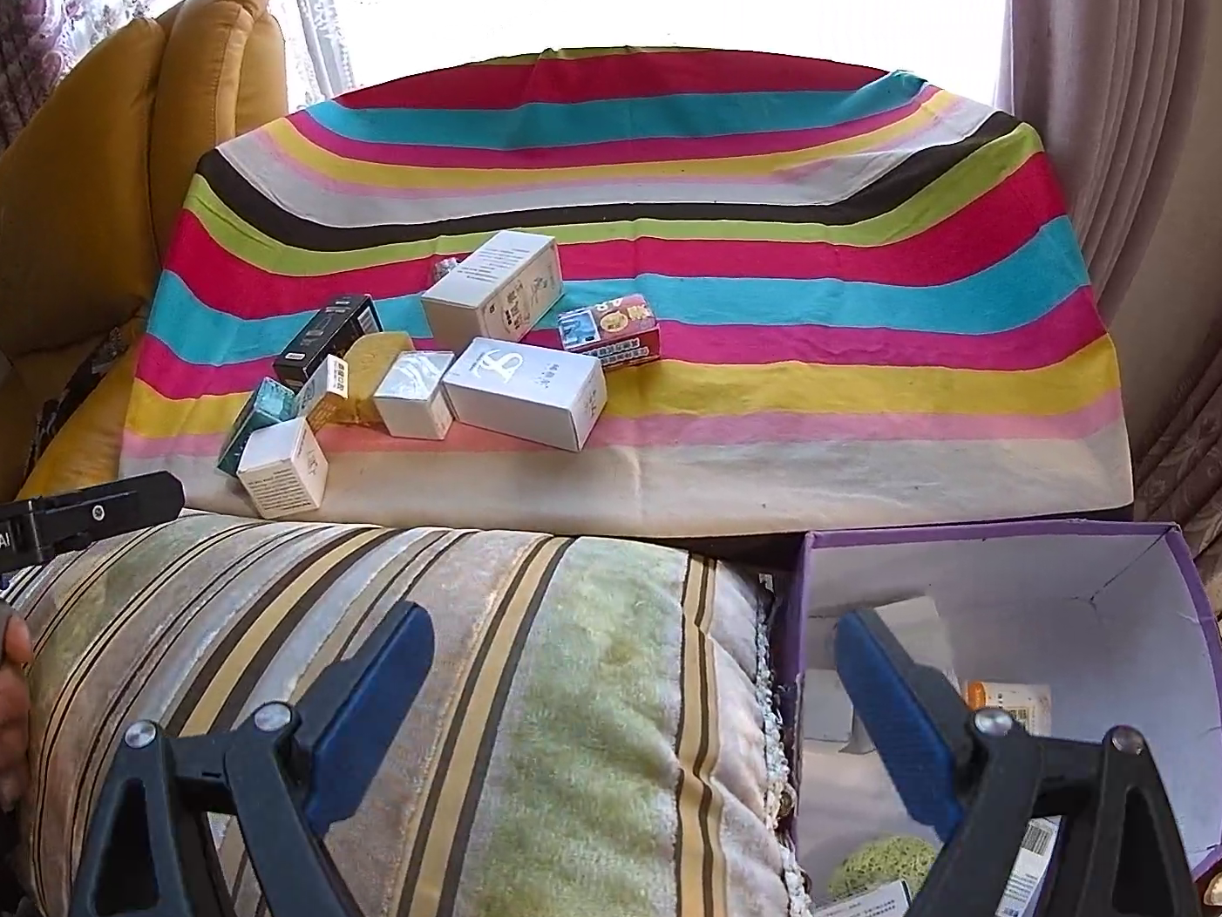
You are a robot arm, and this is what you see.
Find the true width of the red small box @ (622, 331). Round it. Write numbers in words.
Two inches

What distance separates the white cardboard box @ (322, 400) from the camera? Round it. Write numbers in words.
Eleven inches

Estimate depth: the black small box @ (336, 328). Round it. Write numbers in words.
Thirteen inches

